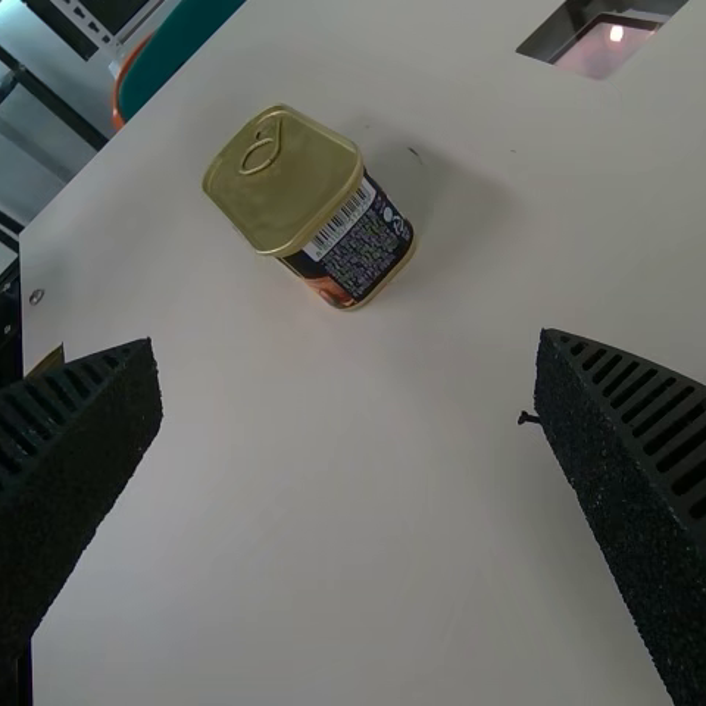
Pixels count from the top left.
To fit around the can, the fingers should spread 5.1 centimetres.
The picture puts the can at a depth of 23.9 centimetres.
